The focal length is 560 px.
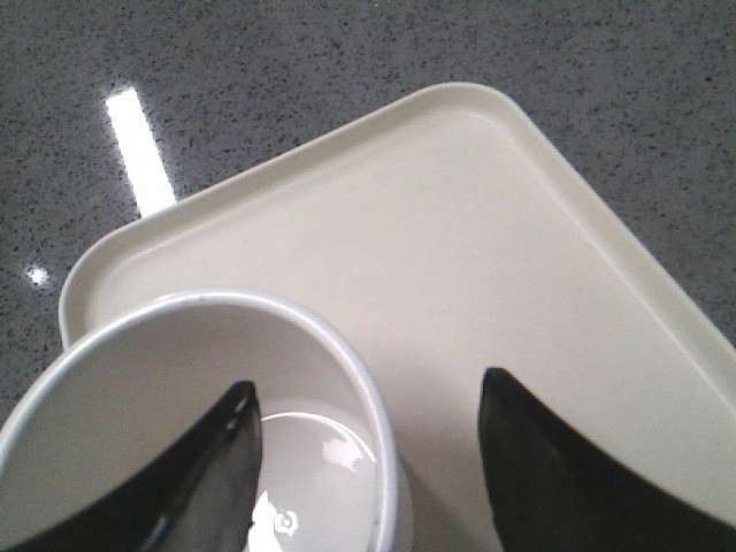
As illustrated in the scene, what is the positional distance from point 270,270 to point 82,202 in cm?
11.6

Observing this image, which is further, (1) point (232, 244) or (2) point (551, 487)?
(1) point (232, 244)

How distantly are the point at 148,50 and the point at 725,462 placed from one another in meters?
0.35

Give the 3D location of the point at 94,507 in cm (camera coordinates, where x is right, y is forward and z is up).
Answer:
(-3.4, 7.2, -3.1)

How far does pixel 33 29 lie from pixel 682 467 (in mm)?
435

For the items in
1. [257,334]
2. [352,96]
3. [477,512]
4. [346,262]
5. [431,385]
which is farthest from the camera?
[352,96]

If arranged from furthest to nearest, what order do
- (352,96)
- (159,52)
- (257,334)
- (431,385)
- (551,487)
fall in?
(159,52) > (352,96) > (431,385) > (257,334) > (551,487)

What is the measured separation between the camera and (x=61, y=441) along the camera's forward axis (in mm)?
137

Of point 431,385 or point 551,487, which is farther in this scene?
point 431,385

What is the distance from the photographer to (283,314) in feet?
0.45

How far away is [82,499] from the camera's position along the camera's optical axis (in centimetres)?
14.5

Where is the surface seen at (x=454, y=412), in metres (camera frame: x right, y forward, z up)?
(0.033, 0.209, -0.055)

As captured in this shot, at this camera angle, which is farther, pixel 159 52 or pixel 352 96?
pixel 159 52

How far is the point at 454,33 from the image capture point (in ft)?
1.02

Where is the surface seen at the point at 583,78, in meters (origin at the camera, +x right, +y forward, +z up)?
(0.107, 0.279, 0.090)

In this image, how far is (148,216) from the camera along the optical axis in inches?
10.36

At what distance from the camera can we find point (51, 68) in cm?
35.3

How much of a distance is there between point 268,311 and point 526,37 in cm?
23.3

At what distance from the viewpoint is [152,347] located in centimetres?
14.7

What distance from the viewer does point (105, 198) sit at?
0.958ft

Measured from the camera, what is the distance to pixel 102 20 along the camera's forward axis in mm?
370

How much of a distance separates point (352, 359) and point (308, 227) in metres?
0.14

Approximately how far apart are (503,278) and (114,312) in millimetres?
171
